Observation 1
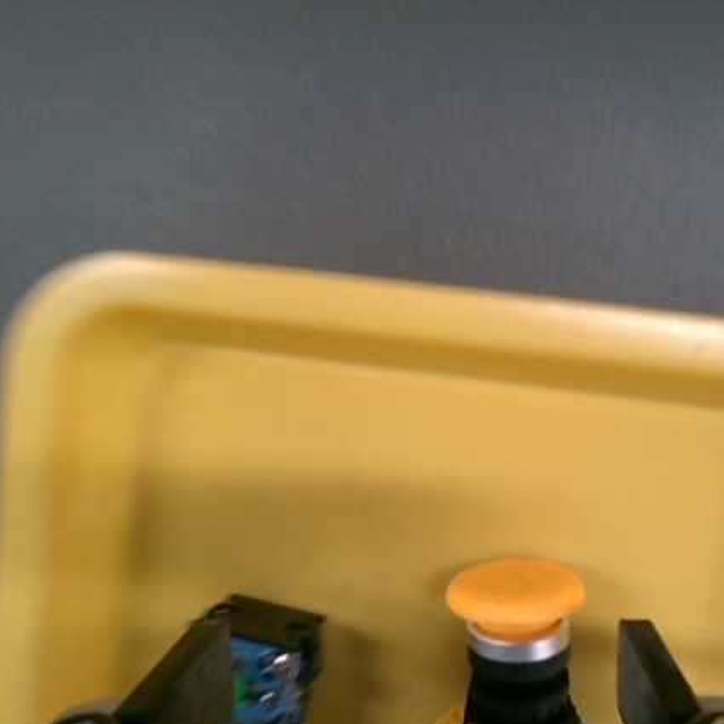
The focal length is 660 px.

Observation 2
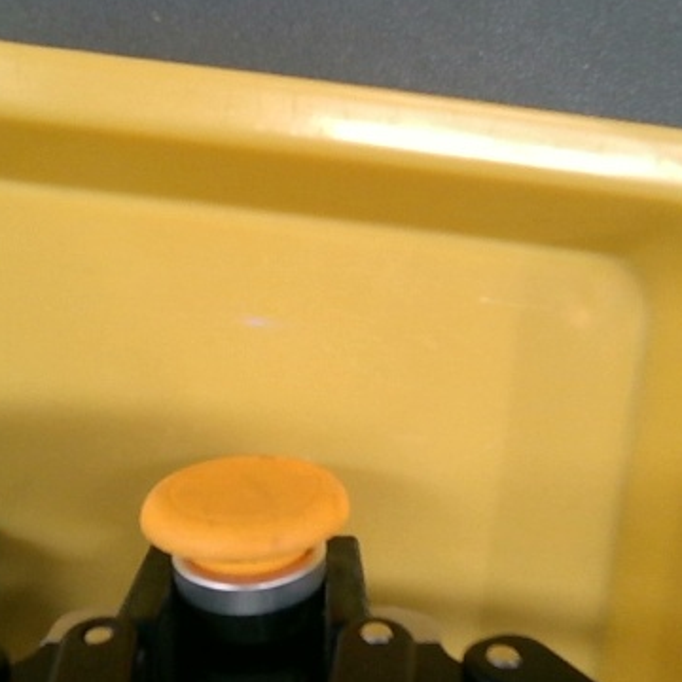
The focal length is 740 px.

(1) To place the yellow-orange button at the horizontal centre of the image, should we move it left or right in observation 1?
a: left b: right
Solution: a
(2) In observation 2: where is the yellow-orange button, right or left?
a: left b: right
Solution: a
